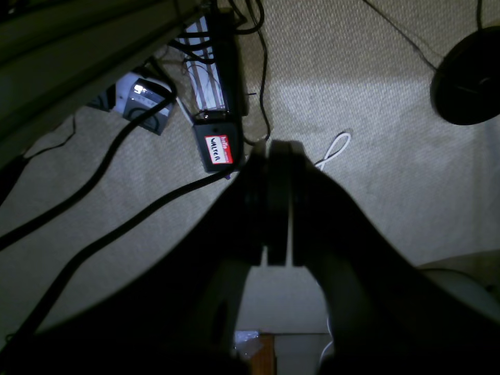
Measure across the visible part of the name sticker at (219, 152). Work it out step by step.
True size ≈ 7.1 cm
Edge pixels: (216, 135), (222, 164)
Size in pixels = √((222 − 216)² + (164 − 135)²) = 30 px
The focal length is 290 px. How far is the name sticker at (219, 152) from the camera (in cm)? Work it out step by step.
Depth = focal length × true size ÷ size in pixels = 290 × 7.1 ÷ 30 = 68.6 cm
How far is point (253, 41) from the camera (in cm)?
60.8
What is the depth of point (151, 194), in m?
0.881
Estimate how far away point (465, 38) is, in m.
0.612
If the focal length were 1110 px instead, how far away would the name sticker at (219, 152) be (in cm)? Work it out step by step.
Depth = focal length × true size ÷ size in pixels = 1110 × 7.1 ÷ 30 = 262.7 cm
